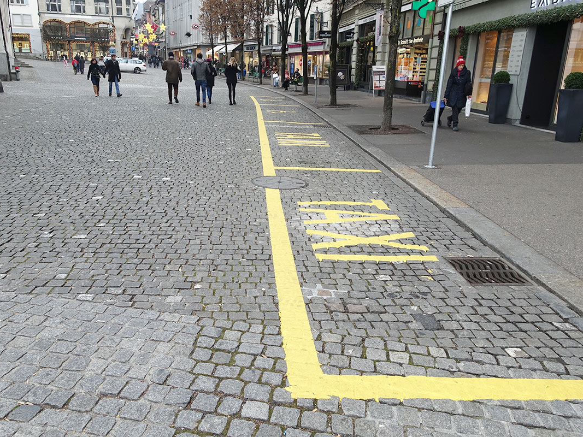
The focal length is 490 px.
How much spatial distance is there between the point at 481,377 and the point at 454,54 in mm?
19042

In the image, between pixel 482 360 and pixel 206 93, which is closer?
pixel 482 360

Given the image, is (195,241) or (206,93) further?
(206,93)

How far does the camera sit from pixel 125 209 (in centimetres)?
598

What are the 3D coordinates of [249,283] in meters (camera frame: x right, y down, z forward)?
(-0.35, 0.55, 4.10)

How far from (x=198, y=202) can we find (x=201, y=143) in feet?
15.5

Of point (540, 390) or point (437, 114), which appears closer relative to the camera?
point (540, 390)

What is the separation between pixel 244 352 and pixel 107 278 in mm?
1590

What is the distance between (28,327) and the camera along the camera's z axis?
3290mm

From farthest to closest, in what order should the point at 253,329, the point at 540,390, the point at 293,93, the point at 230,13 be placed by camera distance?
the point at 230,13 > the point at 293,93 > the point at 253,329 > the point at 540,390

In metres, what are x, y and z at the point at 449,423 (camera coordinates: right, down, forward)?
(0.84, 1.08, 2.60)

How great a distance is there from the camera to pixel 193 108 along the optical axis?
18.2 meters

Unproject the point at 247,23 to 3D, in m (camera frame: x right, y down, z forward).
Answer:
(-4.12, -18.31, 45.99)

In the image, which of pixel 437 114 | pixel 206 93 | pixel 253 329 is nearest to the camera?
pixel 253 329

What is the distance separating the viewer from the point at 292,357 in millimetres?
3112

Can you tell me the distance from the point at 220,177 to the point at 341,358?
16.6 ft

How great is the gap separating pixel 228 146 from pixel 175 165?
2231 mm

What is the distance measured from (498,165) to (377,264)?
17.7ft

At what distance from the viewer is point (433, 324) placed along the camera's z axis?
3591 millimetres

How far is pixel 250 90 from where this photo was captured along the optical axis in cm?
3192

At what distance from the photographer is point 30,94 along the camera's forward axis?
835 inches

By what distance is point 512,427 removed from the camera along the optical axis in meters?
2.59

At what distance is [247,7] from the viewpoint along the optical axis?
44.6 meters
